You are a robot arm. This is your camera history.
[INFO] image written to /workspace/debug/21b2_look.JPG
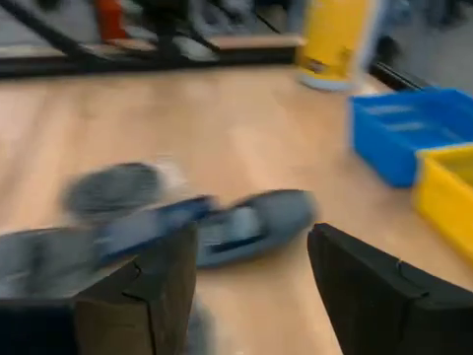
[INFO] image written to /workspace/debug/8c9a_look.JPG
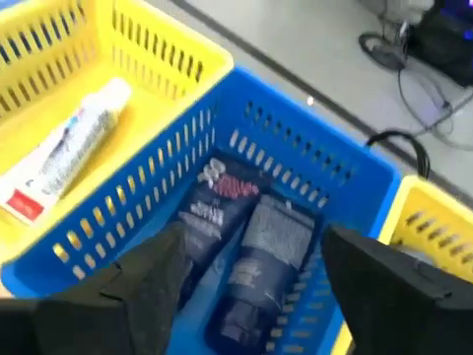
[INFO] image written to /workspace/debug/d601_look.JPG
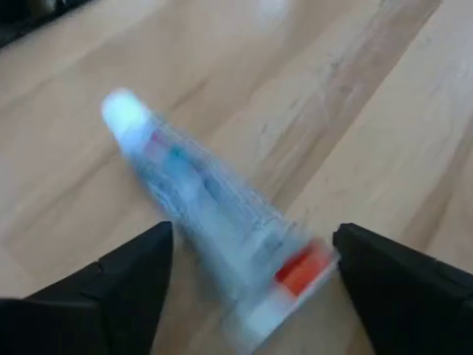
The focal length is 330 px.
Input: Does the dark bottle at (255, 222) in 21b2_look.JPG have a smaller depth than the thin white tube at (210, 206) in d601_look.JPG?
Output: no
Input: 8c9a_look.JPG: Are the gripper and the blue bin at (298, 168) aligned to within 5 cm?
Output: yes
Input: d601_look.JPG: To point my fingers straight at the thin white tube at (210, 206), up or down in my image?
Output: up
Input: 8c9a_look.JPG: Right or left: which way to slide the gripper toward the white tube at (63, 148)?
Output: left
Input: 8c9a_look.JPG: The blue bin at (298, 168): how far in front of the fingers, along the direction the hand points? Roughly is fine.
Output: 9 cm
